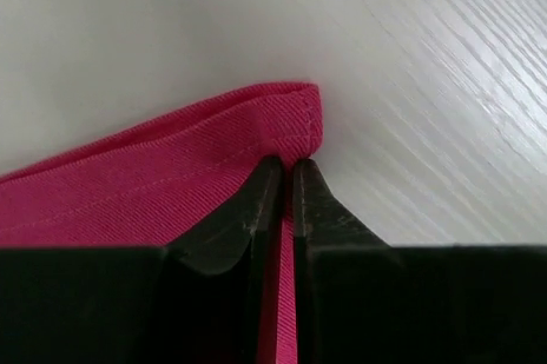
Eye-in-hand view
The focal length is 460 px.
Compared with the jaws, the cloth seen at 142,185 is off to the left.
